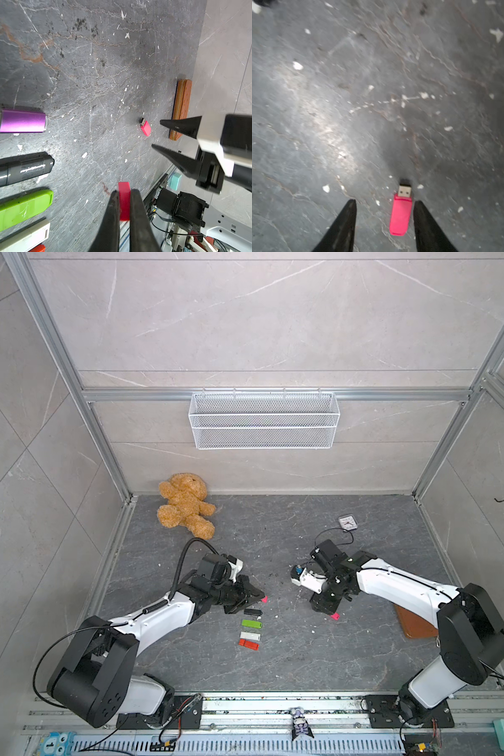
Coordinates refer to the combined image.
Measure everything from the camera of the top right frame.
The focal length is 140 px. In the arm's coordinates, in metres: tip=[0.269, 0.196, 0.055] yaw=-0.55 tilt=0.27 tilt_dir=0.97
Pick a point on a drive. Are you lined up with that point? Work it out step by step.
Drive: at (401, 215)
Where the gripper would land: (387, 169)
Gap right in the picture ≈ 0.015 m
Gap up in the picture ≈ -0.044 m
Picture right, in the arm's axes = (cos(yaw), sin(yaw)) = (cos(-0.55), sin(-0.55)) = (0.853, -0.523)
Picture up, in the arm's axes = (-sin(yaw), cos(yaw)) = (0.523, 0.853)
Move = gap right × picture right + gap up × picture up = 0.015 × (0.853, -0.523) + (-0.044) × (0.523, 0.853) = (-0.010, -0.045) m
Target = tip + move = (0.269, 0.196) + (-0.010, -0.045) = (0.259, 0.151) m
Distance to move = √((-0.010)² + (-0.045)²) = 0.046 m
Lined up (within 0.02 m)? 0.046 ≥ 0.02, so no
